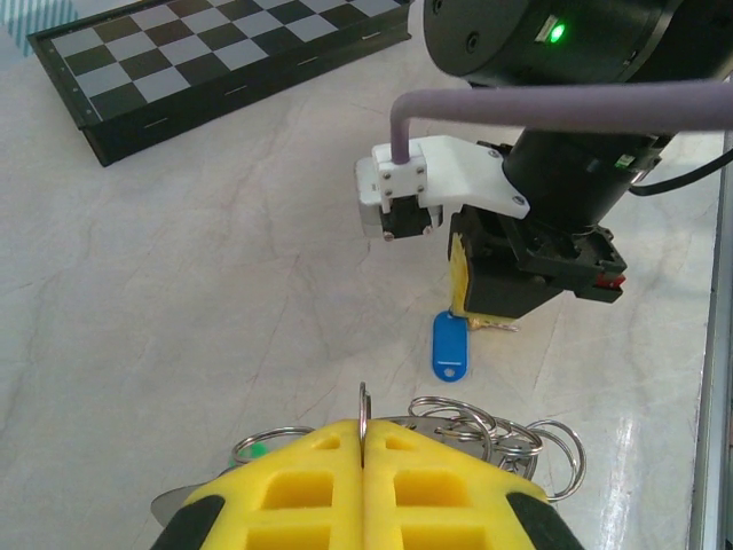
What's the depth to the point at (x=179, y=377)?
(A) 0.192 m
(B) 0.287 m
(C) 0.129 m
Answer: (B) 0.287 m
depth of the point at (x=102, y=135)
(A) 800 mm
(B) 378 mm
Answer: (B) 378 mm
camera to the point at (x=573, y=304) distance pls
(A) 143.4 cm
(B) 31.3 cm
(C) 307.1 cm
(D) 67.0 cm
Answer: (B) 31.3 cm
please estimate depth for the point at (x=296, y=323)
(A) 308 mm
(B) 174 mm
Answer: (A) 308 mm
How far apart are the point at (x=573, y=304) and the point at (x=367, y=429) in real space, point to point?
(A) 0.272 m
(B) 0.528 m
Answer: (A) 0.272 m
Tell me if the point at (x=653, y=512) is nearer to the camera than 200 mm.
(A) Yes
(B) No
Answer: (B) No
